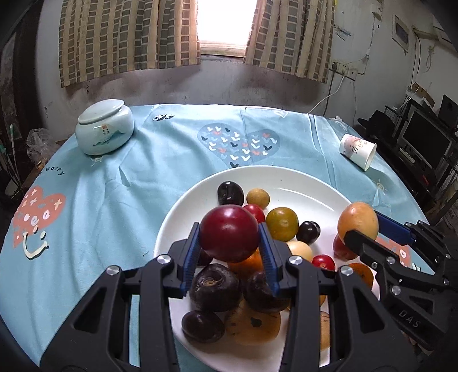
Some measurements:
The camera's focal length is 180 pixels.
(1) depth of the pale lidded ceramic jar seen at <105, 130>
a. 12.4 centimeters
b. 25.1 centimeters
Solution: b. 25.1 centimeters
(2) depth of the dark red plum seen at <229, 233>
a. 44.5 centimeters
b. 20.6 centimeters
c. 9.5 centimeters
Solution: c. 9.5 centimeters
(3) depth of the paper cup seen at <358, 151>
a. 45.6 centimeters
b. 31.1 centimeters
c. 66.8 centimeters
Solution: b. 31.1 centimeters
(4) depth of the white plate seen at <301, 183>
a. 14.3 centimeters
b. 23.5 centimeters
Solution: b. 23.5 centimeters
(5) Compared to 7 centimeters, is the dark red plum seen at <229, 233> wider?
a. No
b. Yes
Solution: a. No
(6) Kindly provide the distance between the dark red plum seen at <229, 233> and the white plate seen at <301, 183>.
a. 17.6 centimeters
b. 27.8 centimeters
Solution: a. 17.6 centimeters
